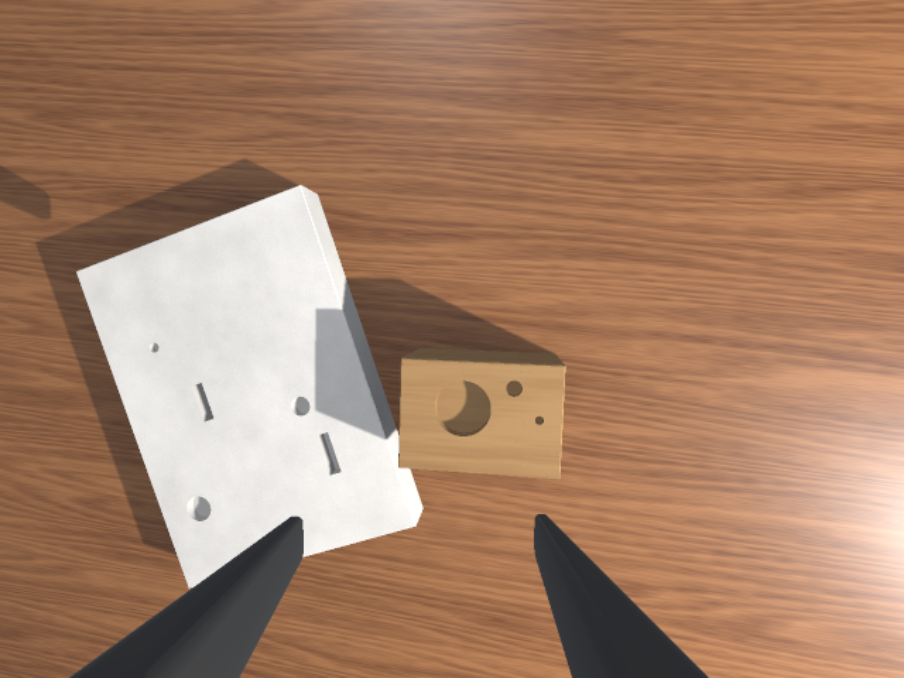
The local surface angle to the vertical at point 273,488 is 90°.
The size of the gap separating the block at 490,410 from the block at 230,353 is 1 centimeter.
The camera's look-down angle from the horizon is 82°.
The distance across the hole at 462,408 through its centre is 3 centimeters.
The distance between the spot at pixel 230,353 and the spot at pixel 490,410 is 15 centimeters.
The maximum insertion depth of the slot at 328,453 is 1 centimeter.
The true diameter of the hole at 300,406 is 1 centimeter.
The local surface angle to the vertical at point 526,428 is 90°.
